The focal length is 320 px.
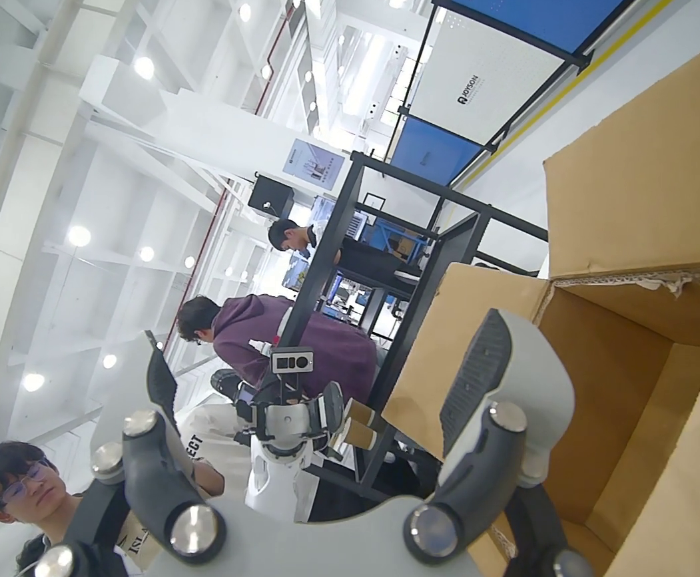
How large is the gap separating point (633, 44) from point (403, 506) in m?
2.491

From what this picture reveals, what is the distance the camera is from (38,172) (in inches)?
99.39

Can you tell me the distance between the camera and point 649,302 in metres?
0.270

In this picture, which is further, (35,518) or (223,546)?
(35,518)

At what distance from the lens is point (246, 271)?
224.94 inches

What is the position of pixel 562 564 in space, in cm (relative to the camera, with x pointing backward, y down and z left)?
(-6.3, 5.6, -4.4)

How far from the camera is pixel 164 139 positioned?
3.175 meters

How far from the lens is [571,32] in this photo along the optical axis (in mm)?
1957

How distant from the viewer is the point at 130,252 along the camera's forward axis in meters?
3.984

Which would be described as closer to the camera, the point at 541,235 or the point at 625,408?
the point at 625,408

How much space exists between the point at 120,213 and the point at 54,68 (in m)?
1.612

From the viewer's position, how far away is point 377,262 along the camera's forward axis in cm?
171.5

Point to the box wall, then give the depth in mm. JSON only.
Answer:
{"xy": [632, 359], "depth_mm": 330}

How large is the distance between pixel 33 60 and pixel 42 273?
1.971 metres

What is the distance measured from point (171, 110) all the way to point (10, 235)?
189.4 centimetres

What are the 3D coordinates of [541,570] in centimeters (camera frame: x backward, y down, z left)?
(-6.3, 5.8, -3.9)

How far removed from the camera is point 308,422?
389mm

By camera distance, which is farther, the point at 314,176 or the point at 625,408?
the point at 314,176
